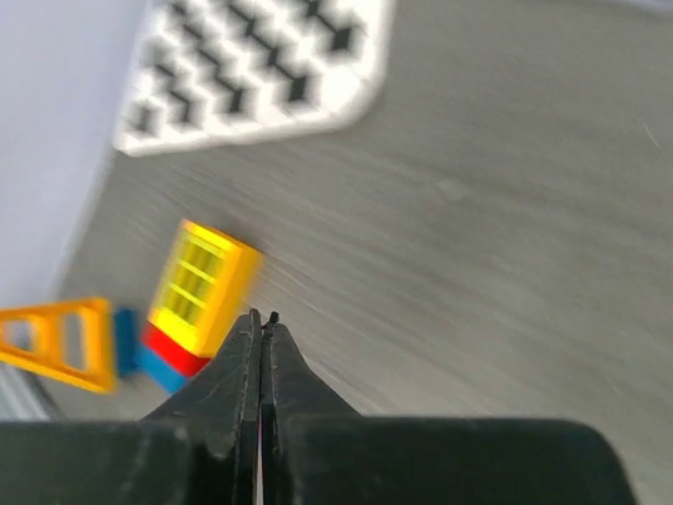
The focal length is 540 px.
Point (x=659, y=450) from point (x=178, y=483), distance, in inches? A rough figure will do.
The distance of point (x=659, y=450) from point (x=178, y=483) is about 12 in.

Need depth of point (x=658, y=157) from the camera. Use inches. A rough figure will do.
The camera is separated from point (x=658, y=157) by 12 in.

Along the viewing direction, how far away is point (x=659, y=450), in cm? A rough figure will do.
The camera sees point (x=659, y=450) at a depth of 28 cm.

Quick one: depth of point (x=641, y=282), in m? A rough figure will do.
Point (x=641, y=282) has a depth from the camera of 0.30 m.

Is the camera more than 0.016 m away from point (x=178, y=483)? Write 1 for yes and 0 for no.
1

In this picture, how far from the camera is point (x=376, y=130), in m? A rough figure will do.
From the viewpoint of this photo, point (x=376, y=130) is 0.41 m away.

